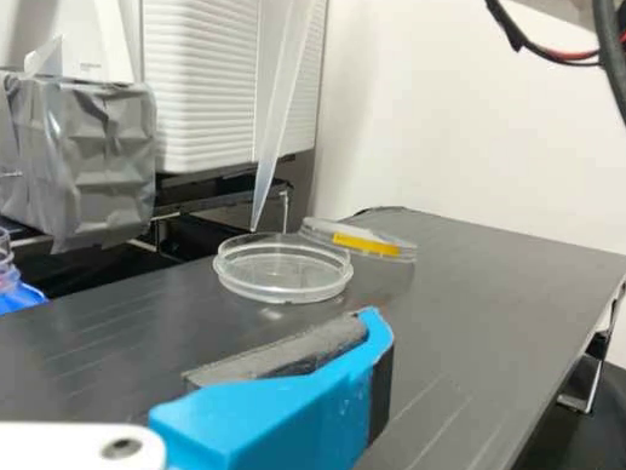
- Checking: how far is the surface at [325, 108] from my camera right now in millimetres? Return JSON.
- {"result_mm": 775}
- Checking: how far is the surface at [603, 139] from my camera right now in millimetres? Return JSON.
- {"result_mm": 616}
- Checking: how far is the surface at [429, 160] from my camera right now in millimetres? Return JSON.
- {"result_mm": 721}
